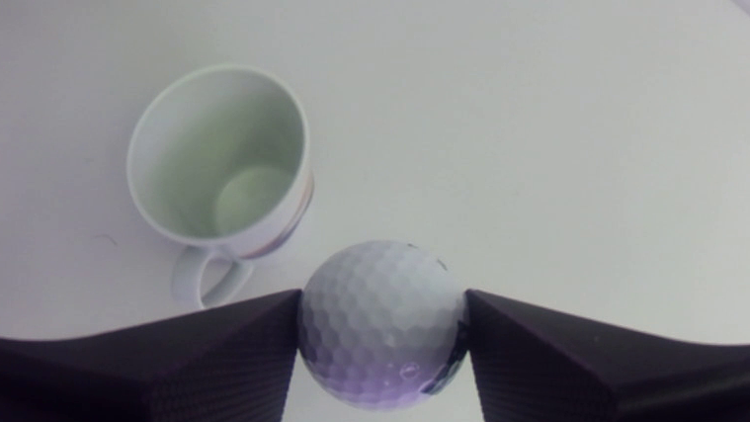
[INFO] the white golf ball est. width: 2 in
[INFO] estimated 3D distance, the white golf ball @ (380, 321) to the white cup @ (223, 164): 7 in
[INFO] nearer the camera, the white cup or the white golf ball: the white golf ball
